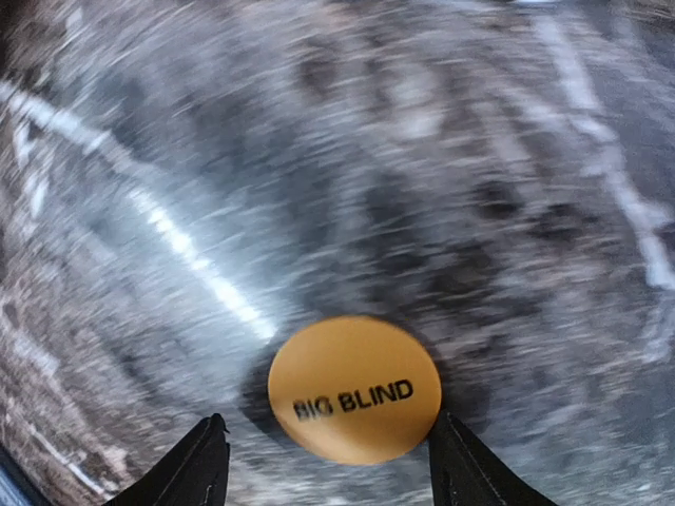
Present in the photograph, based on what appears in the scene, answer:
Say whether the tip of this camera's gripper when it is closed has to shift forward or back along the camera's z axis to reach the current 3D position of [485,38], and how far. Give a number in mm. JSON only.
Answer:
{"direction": "back", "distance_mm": 17}

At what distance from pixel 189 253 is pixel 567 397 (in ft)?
0.399

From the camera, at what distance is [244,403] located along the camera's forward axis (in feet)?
0.348

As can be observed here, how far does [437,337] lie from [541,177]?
50mm

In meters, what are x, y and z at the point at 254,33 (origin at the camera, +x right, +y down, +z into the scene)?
(-0.020, -0.062, 0.087)

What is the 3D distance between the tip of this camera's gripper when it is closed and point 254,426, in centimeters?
2.8

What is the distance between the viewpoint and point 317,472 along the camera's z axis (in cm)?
10.6

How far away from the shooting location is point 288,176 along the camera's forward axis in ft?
0.302

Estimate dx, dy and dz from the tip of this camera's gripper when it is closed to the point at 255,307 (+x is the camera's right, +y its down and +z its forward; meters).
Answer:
(-0.021, -0.037, 0.006)

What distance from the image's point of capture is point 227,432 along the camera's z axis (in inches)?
4.32

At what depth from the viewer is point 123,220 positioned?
104 mm

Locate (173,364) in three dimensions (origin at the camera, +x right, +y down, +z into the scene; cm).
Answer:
(-5.1, 3.7, 10.9)

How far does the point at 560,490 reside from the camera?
9.1cm

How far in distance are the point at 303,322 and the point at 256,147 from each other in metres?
0.049

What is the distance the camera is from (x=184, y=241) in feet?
0.331

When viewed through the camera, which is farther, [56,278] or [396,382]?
[56,278]

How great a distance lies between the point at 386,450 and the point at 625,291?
0.082 meters

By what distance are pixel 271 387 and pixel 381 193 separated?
0.059 metres

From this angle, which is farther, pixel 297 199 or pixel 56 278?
pixel 56 278

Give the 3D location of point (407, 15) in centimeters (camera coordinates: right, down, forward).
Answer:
(2.1, -6.2, 7.9)

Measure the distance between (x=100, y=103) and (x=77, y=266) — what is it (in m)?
0.059

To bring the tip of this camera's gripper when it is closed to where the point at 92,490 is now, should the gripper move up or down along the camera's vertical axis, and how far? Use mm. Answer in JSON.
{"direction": "down", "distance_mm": 78}

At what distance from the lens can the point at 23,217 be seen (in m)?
0.116

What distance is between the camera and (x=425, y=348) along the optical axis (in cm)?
9.2

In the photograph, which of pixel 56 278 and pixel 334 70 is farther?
pixel 56 278
